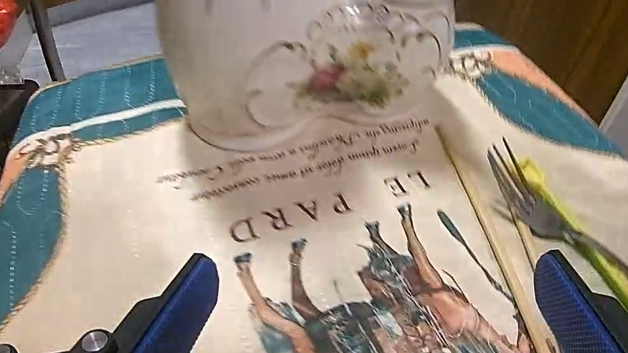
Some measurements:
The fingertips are 4.3 cm off the table.
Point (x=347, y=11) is 7.6 cm above the table.
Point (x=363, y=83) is 3.6 cm above the table.
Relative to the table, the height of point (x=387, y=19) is 7.3 cm.
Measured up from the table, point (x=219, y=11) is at 8.7 cm.
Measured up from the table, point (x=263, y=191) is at 0.0 cm.
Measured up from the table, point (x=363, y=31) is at 6.6 cm.
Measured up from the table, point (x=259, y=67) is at 6.0 cm.
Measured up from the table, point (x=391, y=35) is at 6.6 cm.
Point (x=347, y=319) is 0.0 cm above the table.
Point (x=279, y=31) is 7.6 cm above the table.
